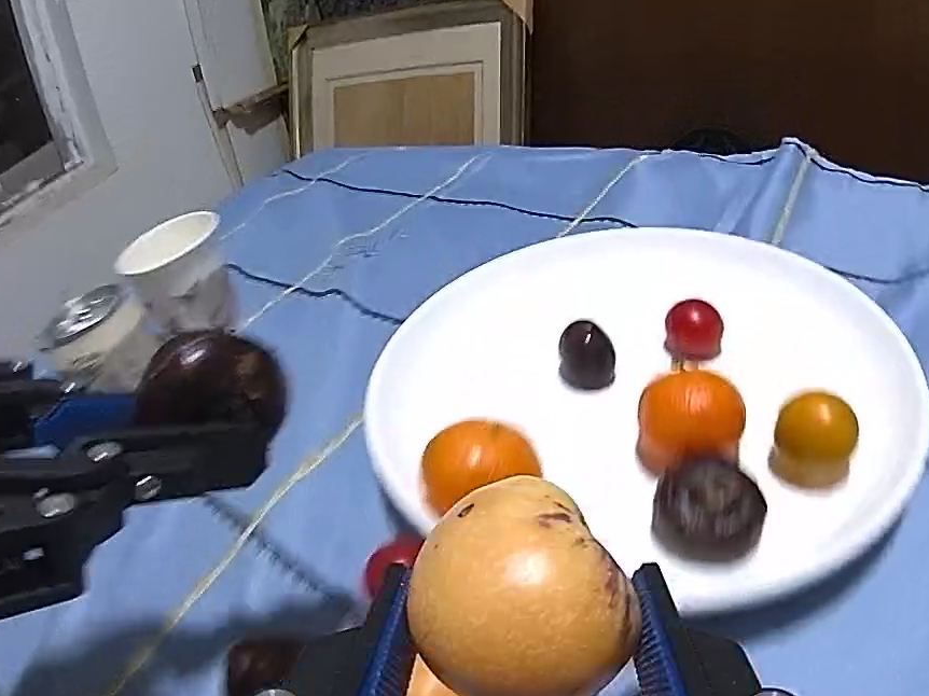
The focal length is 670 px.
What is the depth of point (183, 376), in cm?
15.8
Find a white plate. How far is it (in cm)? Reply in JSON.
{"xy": [846, 349], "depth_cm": 31.0}
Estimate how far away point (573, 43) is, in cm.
116.9
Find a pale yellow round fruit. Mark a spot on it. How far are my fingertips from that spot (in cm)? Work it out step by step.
Where the fingertips would meet: at (531, 597), depth: about 12.9 cm
Pale yellow round fruit: at (523, 597), depth: about 9.6 cm
Ahead = object depth - fingertip depth = 9.6 - 12.9 = -3.3 cm
Right of the fingertips: about -0.1 cm
Down from the fingertips: about -0.9 cm
Distance = sqrt(ahead^2 + right^2 + down^2) = sqrt((-3.3)^2 + (-0.1)^2 + (-0.9)^2) = 3.4 cm
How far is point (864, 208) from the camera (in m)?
0.448
